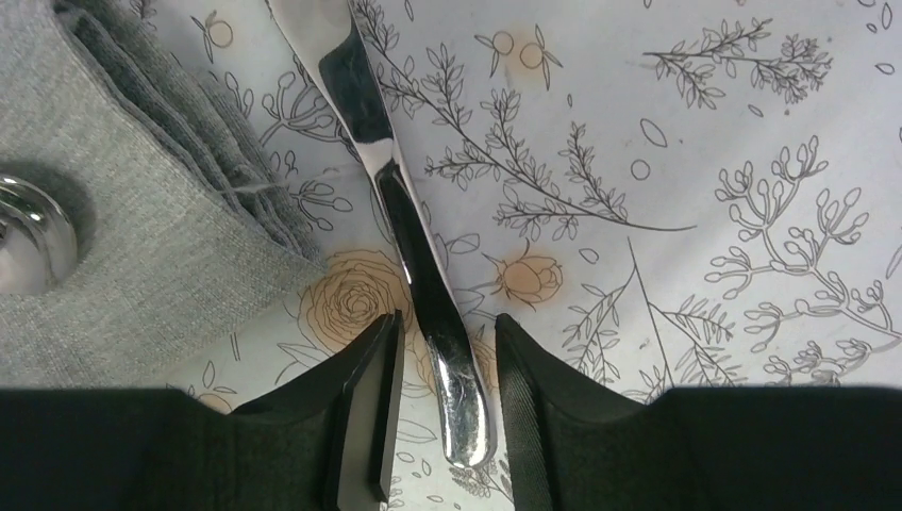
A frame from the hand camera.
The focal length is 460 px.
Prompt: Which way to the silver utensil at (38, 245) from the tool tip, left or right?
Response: Left

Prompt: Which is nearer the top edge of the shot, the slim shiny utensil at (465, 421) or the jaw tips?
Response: The jaw tips

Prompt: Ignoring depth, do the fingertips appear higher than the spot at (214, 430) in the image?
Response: Yes

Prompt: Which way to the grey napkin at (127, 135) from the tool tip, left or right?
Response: Left

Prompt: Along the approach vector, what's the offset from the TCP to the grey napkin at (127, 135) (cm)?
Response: 0.5 cm

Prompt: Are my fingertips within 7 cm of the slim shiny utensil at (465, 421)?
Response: Yes

